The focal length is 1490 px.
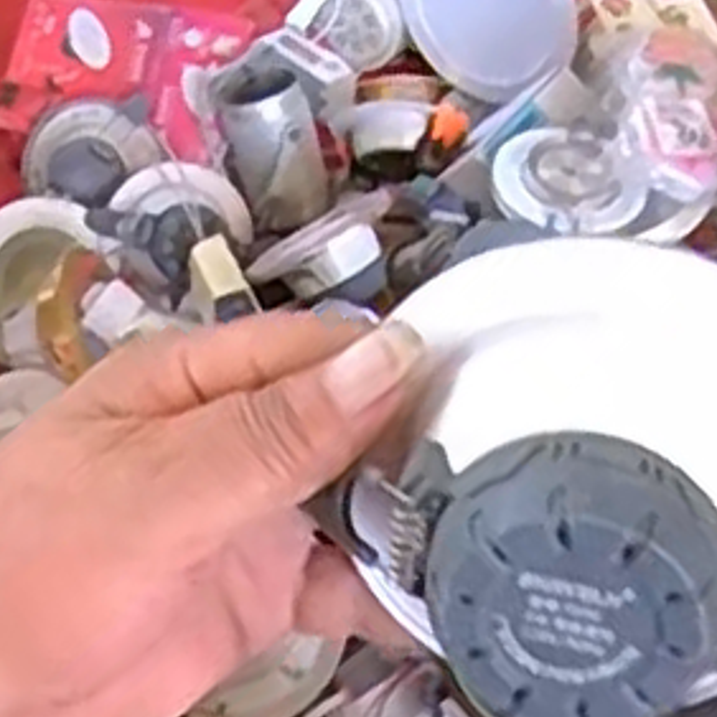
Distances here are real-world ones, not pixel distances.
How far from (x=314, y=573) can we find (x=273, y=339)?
59 mm

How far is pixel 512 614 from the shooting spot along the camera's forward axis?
24.6 cm

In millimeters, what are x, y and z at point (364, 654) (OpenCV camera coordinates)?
(3, 157, 792)

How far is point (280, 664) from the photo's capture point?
78.2cm

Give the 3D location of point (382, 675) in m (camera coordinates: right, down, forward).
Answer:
(0.013, 0.167, 0.788)

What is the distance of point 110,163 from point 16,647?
28.12 inches

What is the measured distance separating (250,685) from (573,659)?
1.837ft

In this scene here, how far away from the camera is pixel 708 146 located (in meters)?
0.877

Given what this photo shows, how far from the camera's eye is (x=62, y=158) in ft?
3.108

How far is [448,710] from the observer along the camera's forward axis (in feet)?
2.442

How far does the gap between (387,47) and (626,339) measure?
861 mm

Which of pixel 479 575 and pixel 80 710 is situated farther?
pixel 80 710

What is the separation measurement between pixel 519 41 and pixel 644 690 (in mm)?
813

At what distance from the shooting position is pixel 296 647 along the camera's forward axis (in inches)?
30.76

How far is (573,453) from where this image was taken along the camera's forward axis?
24.6cm

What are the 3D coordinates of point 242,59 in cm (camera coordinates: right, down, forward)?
(-7.7, -19.7, 98.7)

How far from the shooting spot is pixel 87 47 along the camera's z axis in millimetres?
1006

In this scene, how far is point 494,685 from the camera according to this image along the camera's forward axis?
252 millimetres

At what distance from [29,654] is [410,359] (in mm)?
89
